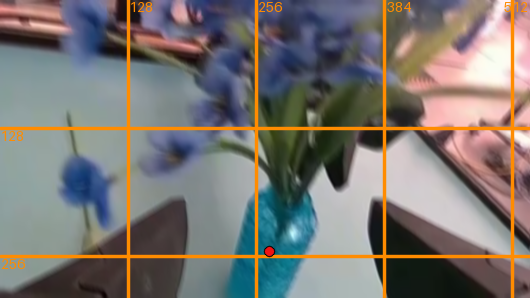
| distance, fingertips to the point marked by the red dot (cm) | 18.1 |
